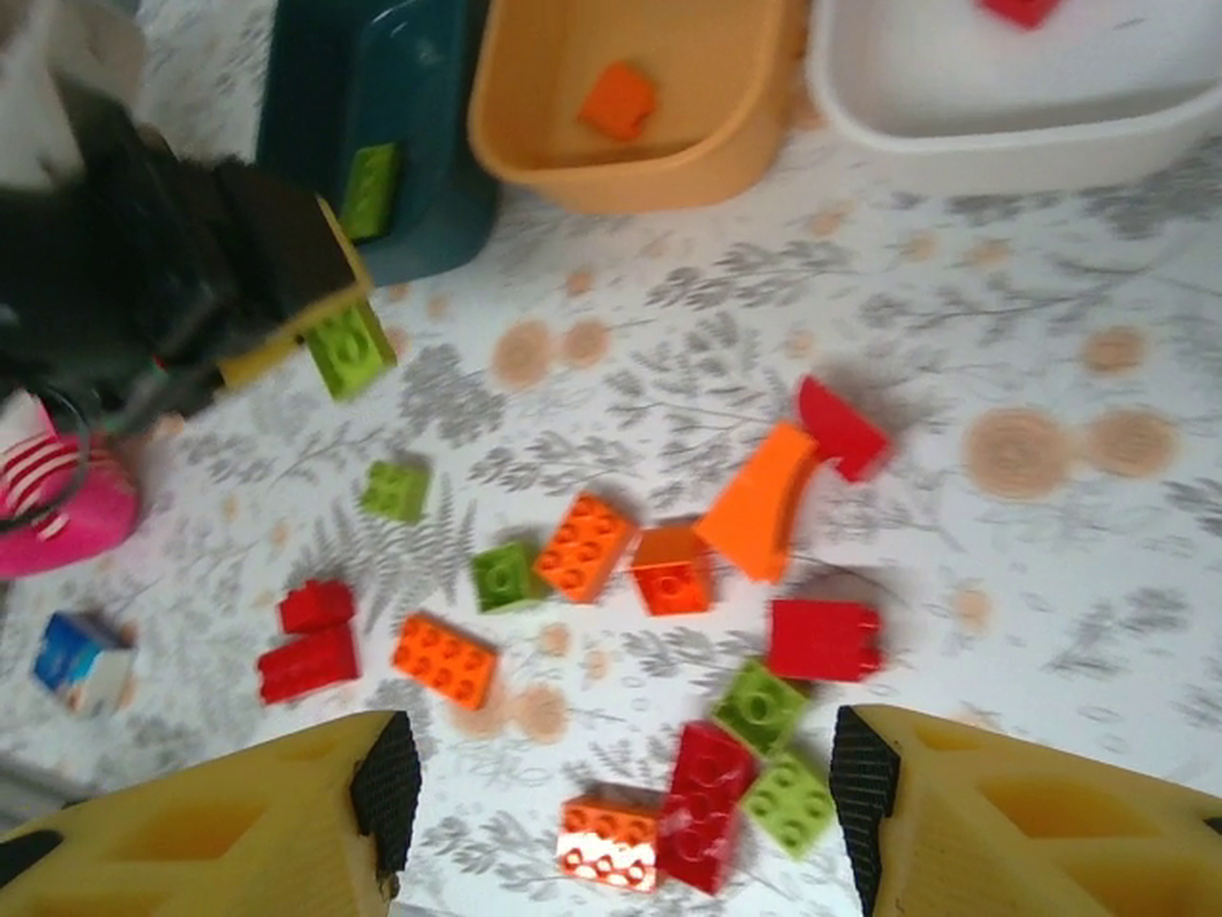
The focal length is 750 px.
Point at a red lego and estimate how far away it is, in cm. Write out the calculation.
Location: (825, 640)
Edges: (771, 638), (876, 643)
Size in the image = √((876 - 771)² + (643 - 638)²) = 105 px
True size ≈ 4.2 cm
Distance from the camera = focal length × true size / size in the image = 750 × 4.2 / 105 = 30.0 cm
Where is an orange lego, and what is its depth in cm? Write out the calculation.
Location: (749, 524)
Edges: (731, 560), (817, 455)
Size in the image = √((817 - 731)² + (560 - 455)²) = 136 px
True size ≈ 6.0 cm
Distance from the camera = focal length × true size / size in the image = 750 × 6.0 / 136 = 33.1 cm
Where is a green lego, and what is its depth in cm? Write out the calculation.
Location: (760, 707)
Edges: (730, 687), (792, 732)
Size in the image = √((792 - 730)² + (732 - 687)²) = 77 px
True size ≈ 3.2 cm
Distance from the camera = focal length × true size / size in the image = 750 × 3.2 / 77 = 31.2 cm
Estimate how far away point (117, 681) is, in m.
0.536
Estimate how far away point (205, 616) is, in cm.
51.6
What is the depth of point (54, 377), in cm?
20.2
